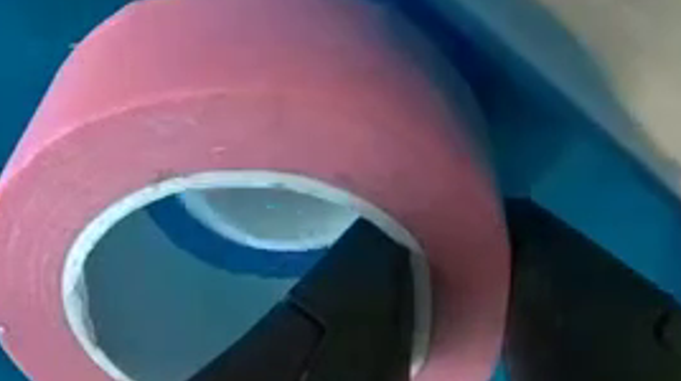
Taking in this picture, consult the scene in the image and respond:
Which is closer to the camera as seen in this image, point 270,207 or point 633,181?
point 270,207

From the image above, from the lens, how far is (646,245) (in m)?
0.158

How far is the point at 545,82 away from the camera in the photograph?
0.148 m

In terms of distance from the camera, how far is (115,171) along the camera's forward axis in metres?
0.088

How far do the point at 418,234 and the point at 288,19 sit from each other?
0.029m

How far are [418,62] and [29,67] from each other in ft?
0.353

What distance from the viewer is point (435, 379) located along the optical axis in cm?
10.1

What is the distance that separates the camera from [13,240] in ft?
0.309

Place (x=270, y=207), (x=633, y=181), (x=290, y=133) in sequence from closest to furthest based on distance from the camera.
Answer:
(x=290, y=133)
(x=270, y=207)
(x=633, y=181)

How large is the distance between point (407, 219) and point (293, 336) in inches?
0.92

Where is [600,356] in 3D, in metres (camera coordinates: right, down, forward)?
(0.021, 0.013, 0.067)

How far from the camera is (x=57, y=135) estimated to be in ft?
0.284

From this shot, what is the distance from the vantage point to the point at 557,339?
3.05 inches

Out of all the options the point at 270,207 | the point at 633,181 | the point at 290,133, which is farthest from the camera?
the point at 633,181

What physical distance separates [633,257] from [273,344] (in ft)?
0.365

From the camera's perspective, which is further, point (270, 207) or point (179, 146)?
point (270, 207)

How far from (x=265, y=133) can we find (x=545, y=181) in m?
0.088

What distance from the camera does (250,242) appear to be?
0.130m

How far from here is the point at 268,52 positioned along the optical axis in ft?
0.287

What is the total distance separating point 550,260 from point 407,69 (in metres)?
0.028

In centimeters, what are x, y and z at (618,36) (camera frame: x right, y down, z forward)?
(5.0, -2.8, 14.4)

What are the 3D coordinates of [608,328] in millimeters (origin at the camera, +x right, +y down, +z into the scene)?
(23, 12, 69)

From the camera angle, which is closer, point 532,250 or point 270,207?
point 532,250
